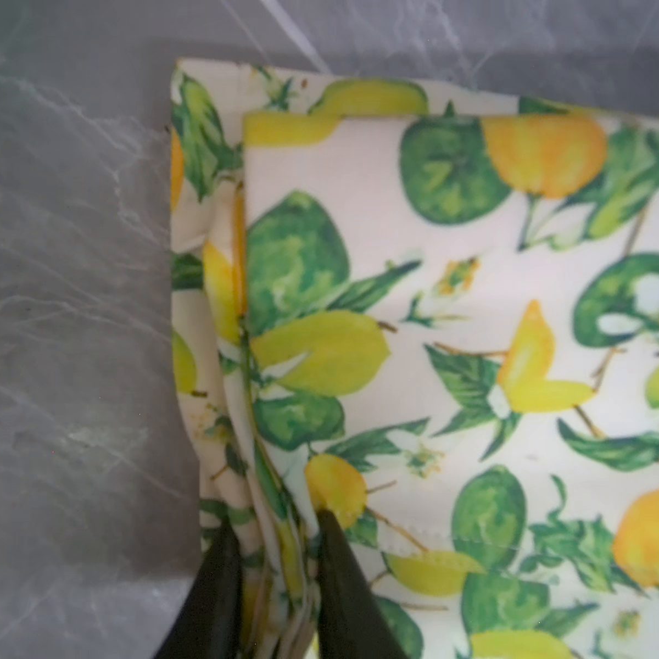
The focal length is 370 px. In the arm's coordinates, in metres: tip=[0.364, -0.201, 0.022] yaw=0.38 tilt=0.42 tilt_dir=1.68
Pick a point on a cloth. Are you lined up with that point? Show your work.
Cloth: pixel (496, 333)
Spot straight below the gripper: (281, 532)
Gap right in the image ≈ 0.045 m
Gap up in the image ≈ 0.049 m
Image right, in the arm's axes = (cos(yaw), sin(yaw)) = (cos(0.38), sin(0.38)) = (0.929, 0.371)
Image up, in the arm's axes = (-sin(yaw), cos(yaw)) = (-0.371, 0.929)
Move = gap right * image right + gap up * image up = 0.045 * (0.929, 0.371) + 0.049 * (-0.371, 0.929) = (0.024, 0.062) m
New position = tip + move = (0.364, -0.201) + (0.024, 0.062) = (0.388, -0.139) m
Length of the move = sqrt(0.024^2 + 0.062^2) = 0.066 m
Lined up (within 0.02 m)? 0.066 >= 0.02, so no
